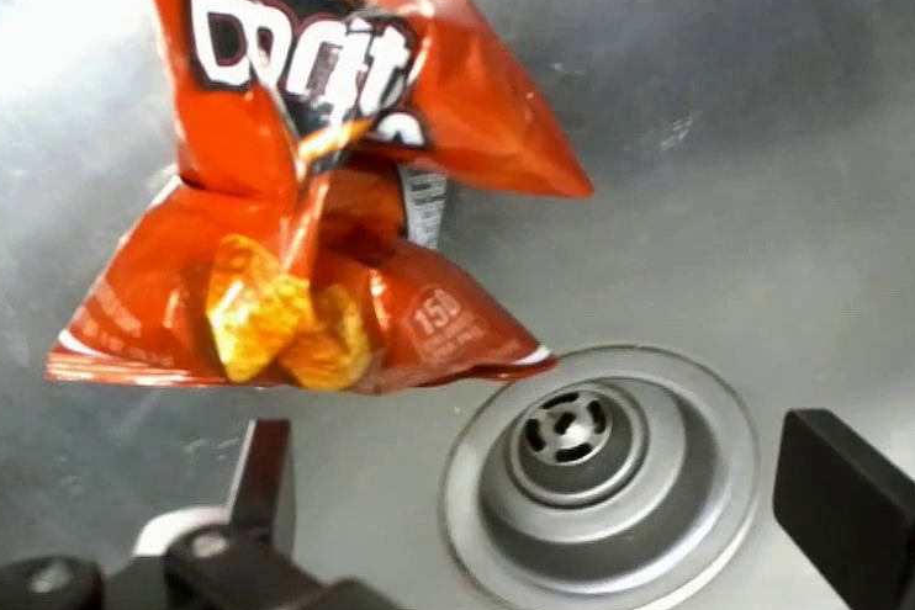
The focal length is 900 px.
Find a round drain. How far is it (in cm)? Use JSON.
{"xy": [601, 470], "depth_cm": 31.9}
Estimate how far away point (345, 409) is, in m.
0.287
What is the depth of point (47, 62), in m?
0.241
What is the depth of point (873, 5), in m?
0.248
